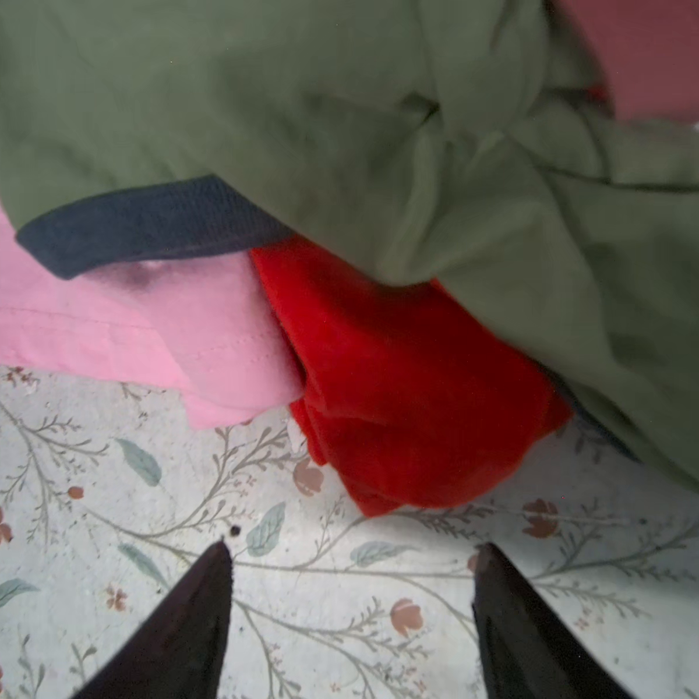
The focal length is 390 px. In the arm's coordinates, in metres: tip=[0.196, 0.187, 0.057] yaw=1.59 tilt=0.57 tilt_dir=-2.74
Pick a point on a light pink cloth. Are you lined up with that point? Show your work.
Light pink cloth: at (87, 327)
Spot straight below the gripper: (377, 508)
Error right in the image ~ -0.112 m
Error up in the image ~ 0.059 m
Image right, in the arm's axes = (cos(yaw), sin(yaw)) = (cos(1.59), sin(1.59)) = (-0.019, 1.000)
Image up, in the arm's axes = (-sin(yaw), cos(yaw)) = (-1.000, -0.019)
Move = error right * image right + error up * image up = -0.112 * (-0.019, 1.000) + 0.059 * (-1.000, -0.019) = (-0.057, -0.113) m
New position = tip + move = (0.196, 0.187) + (-0.057, -0.113) = (0.139, 0.074) m
Length of the move = sqrt((-0.057)**2 + (-0.113)**2) = 0.127 m
Lined up (within 0.02 m)? 0.127 >= 0.02, so no
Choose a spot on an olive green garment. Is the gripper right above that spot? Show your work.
Olive green garment: at (480, 181)
Spot straight below the gripper: (377, 508)
Error right in the image ~ 0.032 m
Error up in the image ~ 0.086 m
Image right, in the arm's axes = (cos(yaw), sin(yaw)) = (cos(1.59), sin(1.59)) = (-0.019, 1.000)
Image up, in the arm's axes = (-sin(yaw), cos(yaw)) = (-1.000, -0.019)
Move = error right * image right + error up * image up = 0.032 * (-0.019, 1.000) + 0.086 * (-1.000, -0.019) = (-0.087, 0.030) m
New position = tip + move = (0.196, 0.187) + (-0.087, 0.030) = (0.109, 0.217) m
Length of the move = sqrt((-0.087)**2 + 0.030**2) = 0.092 m
Lined up (within 0.02 m)? 0.092 >= 0.02, so no
